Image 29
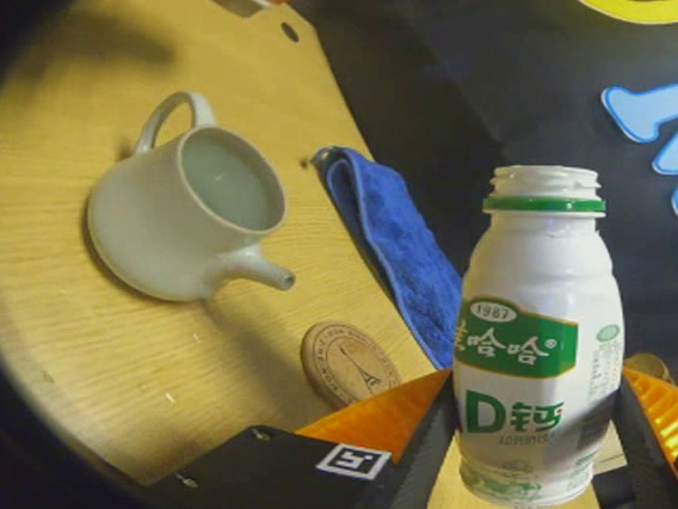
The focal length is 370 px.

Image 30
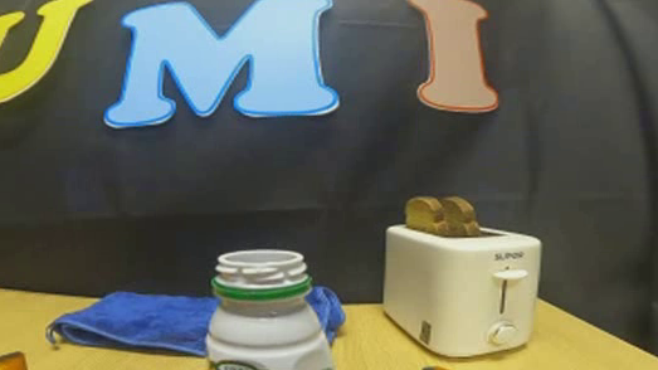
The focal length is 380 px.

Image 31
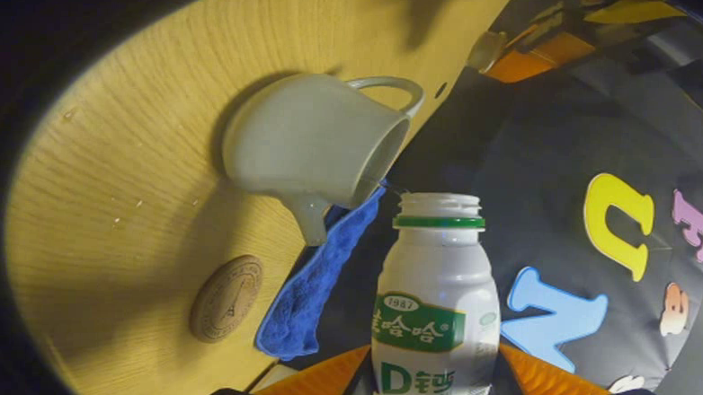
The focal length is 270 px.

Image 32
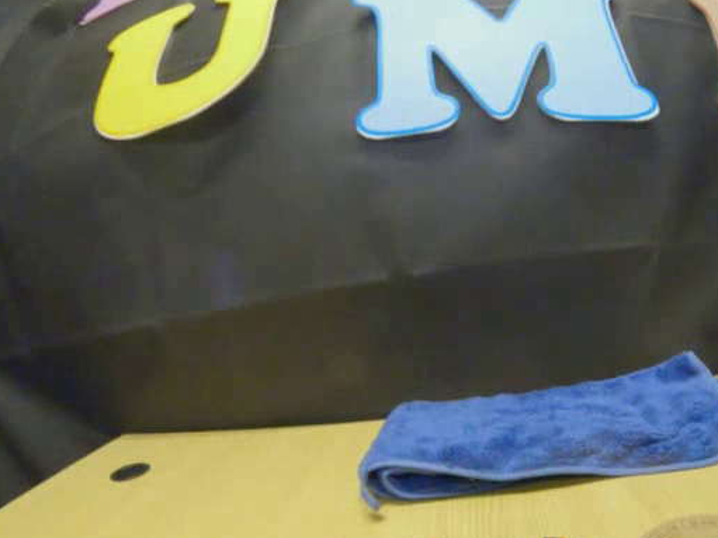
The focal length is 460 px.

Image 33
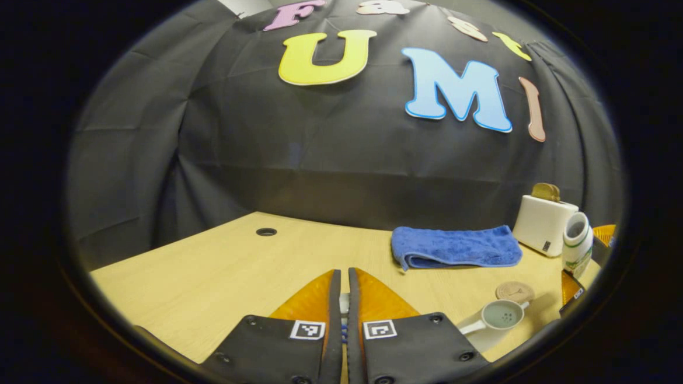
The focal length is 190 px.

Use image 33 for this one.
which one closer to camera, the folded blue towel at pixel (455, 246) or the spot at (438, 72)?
the folded blue towel at pixel (455, 246)

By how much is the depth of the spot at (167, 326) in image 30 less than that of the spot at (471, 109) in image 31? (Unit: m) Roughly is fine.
0.18 m

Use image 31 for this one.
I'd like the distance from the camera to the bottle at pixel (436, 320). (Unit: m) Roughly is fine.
about 0.09 m

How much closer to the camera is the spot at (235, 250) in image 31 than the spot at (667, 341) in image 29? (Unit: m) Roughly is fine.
0.18 m

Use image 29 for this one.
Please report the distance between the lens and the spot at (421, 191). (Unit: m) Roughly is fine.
about 0.51 m

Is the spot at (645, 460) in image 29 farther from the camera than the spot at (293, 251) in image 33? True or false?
false

